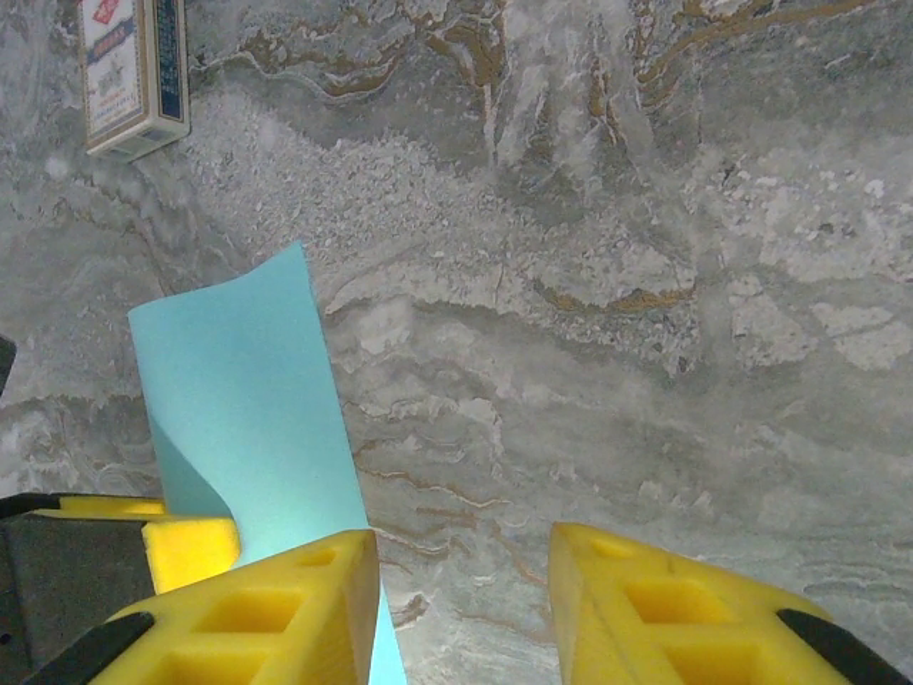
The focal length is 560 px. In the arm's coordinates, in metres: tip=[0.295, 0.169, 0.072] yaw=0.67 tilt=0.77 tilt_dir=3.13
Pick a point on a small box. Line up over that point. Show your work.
Small box: at (133, 72)
Spot straight below the gripper: (600, 485)
Offset right in the picture ≈ -0.189 m
Offset up in the picture ≈ 0.152 m
Picture right, in the arm's axes = (cos(yaw), sin(yaw)) = (cos(0.67), sin(0.67)) = (0.784, 0.621)
Picture up, in the arm's axes = (-sin(yaw), cos(yaw)) = (-0.621, 0.784)
Move = offset right × picture right + offset up × picture up = -0.189 × (0.784, 0.621) + 0.152 × (-0.621, 0.784) = (-0.243, 0.002) m
New position = tip + move = (0.295, 0.169) + (-0.243, 0.002) = (0.052, 0.171) m
Length of the move = √((-0.243)² + 0.002²) = 0.243 m
Already lined up (within 0.02 m)? 0.243 ≥ 0.02, so no
